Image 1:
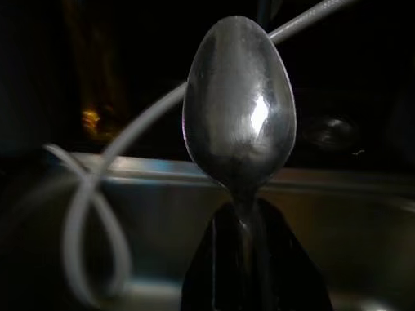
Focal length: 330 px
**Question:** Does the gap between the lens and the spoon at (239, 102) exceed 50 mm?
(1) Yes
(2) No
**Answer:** 1

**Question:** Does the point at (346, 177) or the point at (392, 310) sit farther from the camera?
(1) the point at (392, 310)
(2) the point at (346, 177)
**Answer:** 1

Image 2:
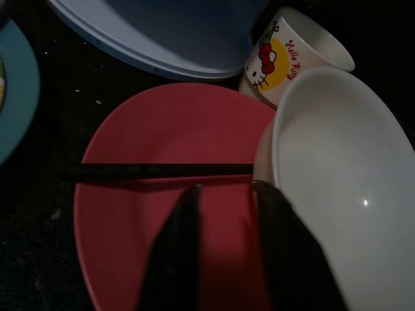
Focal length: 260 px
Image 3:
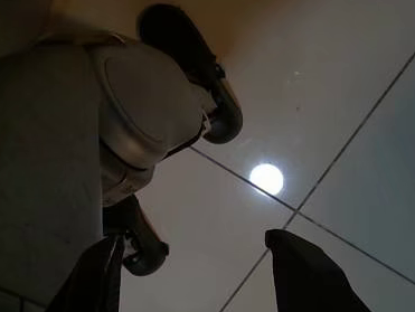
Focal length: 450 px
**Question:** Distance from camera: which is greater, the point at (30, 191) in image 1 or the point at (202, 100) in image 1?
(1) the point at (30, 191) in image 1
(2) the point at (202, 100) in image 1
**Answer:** 1

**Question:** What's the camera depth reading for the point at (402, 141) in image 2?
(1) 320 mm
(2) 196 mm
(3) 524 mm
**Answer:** 2

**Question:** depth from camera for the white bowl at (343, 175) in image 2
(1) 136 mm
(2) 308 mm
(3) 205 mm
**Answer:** 3

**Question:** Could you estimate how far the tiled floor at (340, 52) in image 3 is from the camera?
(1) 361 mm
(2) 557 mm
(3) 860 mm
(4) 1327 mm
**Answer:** 2

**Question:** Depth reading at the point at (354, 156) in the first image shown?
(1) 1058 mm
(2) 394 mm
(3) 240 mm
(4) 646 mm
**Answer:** 2

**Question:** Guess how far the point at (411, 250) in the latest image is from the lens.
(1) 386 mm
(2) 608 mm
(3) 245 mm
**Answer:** 2

